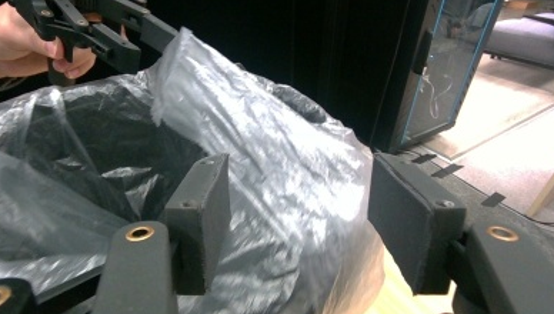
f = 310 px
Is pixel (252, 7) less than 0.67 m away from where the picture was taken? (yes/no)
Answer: No.
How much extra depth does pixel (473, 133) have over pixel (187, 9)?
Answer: 0.84 m.
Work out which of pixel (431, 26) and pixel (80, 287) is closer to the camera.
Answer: Pixel (80, 287).
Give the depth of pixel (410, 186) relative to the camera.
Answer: 0.08 m.
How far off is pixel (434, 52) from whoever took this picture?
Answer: 1.45 m.
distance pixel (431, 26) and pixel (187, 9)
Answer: 0.99 m.
